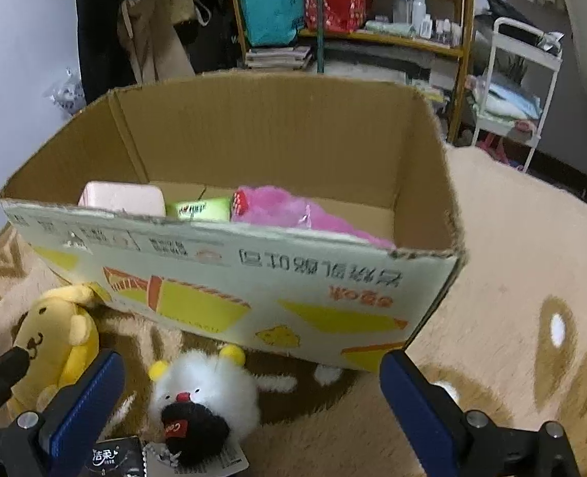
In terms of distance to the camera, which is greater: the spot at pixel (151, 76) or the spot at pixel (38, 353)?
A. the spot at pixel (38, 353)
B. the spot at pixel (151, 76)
B
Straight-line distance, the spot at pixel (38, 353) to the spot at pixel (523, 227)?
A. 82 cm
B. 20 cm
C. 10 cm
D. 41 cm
D
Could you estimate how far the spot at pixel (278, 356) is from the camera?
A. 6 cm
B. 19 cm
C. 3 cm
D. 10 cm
B
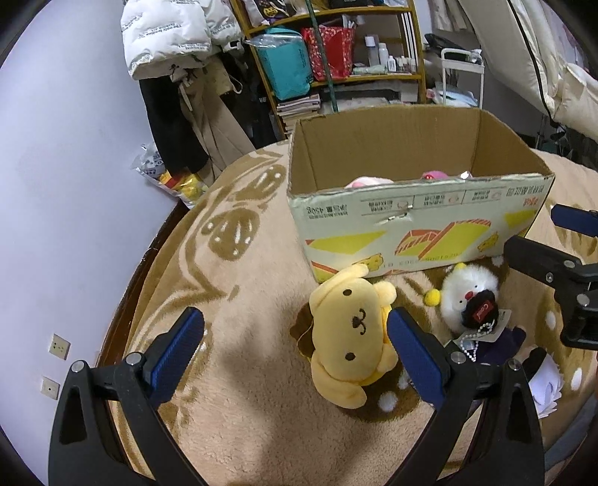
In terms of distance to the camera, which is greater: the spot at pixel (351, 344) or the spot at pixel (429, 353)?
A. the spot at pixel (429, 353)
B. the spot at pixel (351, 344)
B
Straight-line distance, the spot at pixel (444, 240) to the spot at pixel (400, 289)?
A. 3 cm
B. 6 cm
B
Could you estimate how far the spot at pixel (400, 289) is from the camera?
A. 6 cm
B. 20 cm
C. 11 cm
B
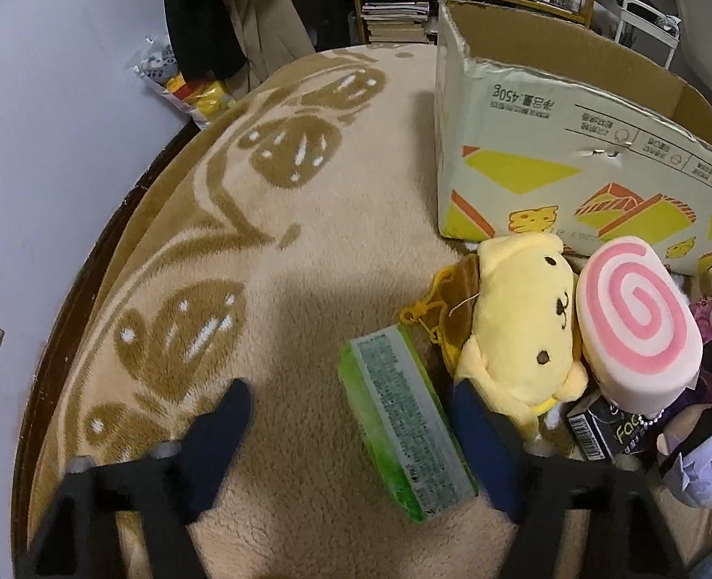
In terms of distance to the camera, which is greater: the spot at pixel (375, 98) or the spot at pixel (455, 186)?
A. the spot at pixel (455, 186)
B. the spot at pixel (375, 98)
B
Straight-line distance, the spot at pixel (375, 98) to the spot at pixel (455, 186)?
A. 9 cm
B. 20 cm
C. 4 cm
B
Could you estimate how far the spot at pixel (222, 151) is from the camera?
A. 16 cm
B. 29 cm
B
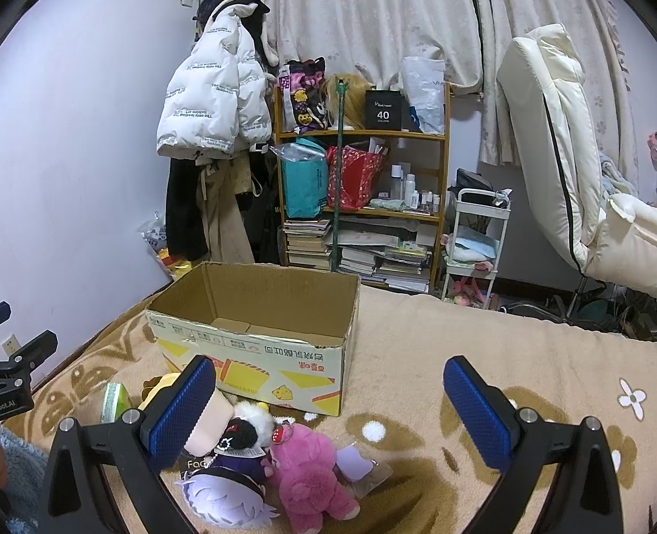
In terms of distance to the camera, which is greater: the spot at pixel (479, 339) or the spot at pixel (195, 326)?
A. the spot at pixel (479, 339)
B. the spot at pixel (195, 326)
A
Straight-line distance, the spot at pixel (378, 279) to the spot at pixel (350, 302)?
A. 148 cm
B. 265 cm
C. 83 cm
C
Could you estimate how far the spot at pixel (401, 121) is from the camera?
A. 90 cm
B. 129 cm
A
